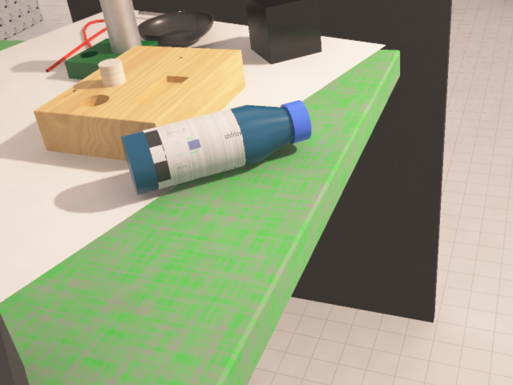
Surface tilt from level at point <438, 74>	90 degrees
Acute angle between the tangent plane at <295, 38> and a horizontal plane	90 degrees
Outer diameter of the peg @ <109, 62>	19 mm
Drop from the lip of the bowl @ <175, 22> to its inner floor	18 mm
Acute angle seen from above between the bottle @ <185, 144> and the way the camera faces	74 degrees
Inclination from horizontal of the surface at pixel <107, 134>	90 degrees
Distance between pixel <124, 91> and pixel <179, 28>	258 mm
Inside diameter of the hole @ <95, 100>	23 mm
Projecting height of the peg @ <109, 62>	18 mm
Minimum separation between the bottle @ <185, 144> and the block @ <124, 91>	5 mm
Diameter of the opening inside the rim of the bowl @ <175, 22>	85 mm
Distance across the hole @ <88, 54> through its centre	20 mm
